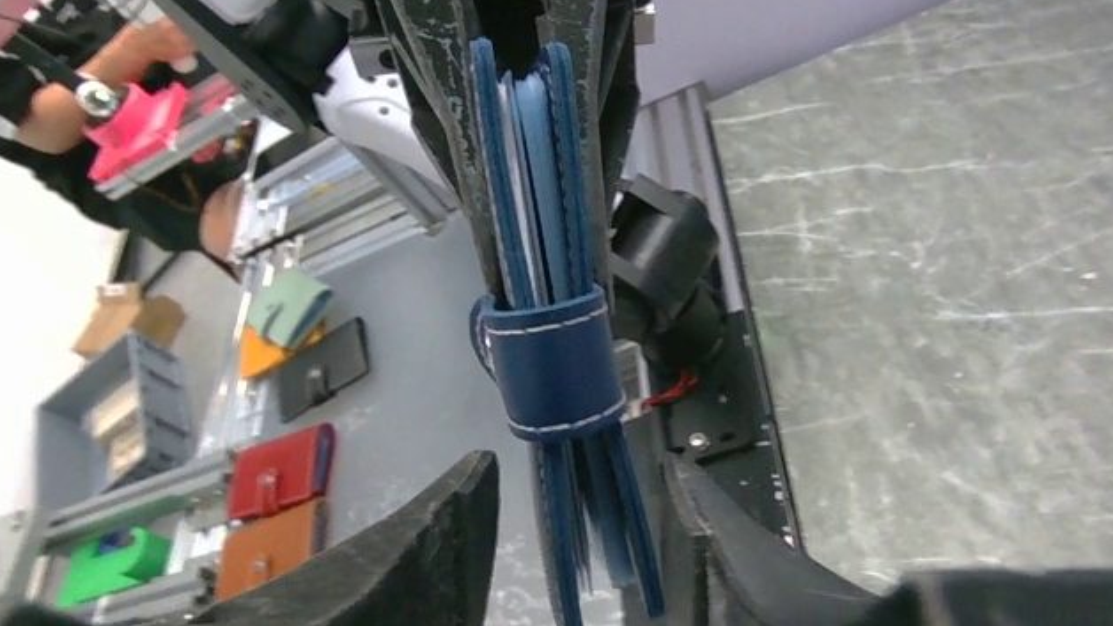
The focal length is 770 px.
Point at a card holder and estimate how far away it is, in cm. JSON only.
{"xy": [279, 477], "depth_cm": 69.2}
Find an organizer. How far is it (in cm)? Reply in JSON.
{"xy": [149, 442], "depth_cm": 212.1}
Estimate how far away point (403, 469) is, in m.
0.655
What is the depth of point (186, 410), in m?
2.318
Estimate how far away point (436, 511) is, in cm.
10.7
